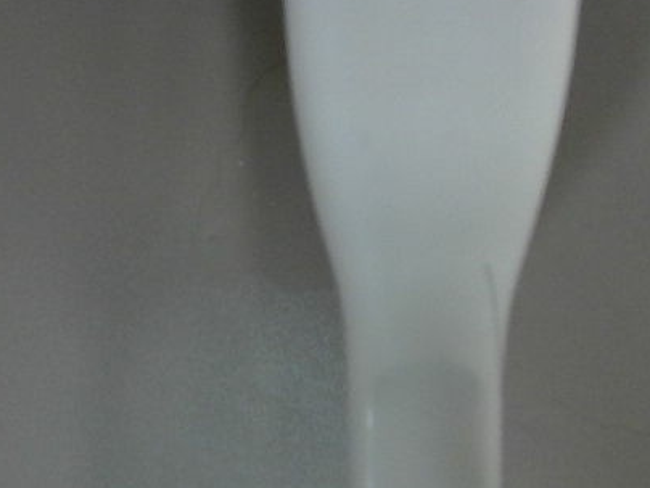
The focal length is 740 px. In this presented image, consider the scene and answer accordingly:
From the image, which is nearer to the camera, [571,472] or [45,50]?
[45,50]

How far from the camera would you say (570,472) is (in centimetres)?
22.7

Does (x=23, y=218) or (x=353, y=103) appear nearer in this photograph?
(x=353, y=103)

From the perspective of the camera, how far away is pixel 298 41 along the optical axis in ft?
0.450

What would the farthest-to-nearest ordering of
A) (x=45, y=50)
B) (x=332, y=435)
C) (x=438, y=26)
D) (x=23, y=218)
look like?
(x=332, y=435) > (x=23, y=218) > (x=45, y=50) > (x=438, y=26)

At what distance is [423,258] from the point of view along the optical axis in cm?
13.7

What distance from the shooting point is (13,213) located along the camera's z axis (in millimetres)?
191

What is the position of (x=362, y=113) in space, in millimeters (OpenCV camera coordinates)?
(7, -24, 133)

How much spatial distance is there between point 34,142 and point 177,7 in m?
0.050

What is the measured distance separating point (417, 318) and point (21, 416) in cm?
13.7

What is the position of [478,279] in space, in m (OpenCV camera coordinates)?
(0.029, 0.007, 0.141)

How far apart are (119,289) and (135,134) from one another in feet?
0.145

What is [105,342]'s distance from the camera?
208 millimetres

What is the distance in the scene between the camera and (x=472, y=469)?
0.142m

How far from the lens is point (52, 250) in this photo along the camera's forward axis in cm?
19.6

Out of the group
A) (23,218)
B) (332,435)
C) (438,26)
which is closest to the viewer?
(438,26)

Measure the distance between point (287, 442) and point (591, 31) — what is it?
0.140 meters

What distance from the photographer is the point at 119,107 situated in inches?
6.98

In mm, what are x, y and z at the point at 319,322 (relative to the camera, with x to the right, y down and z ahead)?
(-1, 21, 204)

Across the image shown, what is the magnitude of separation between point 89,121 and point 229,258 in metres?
0.049

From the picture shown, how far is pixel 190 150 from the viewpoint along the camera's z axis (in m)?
0.182

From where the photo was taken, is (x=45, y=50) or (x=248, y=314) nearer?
(x=45, y=50)

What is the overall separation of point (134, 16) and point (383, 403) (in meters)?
0.101
